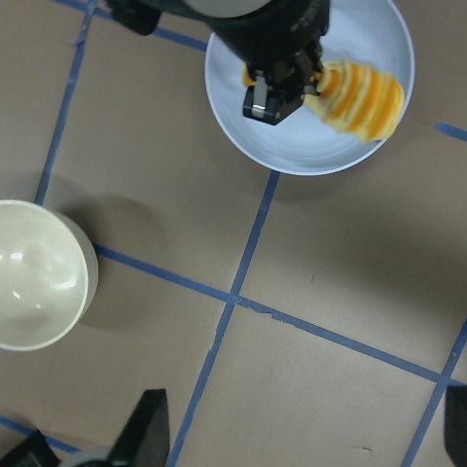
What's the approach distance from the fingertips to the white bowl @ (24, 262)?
It's 33.6 centimetres.
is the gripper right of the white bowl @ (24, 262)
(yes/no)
yes
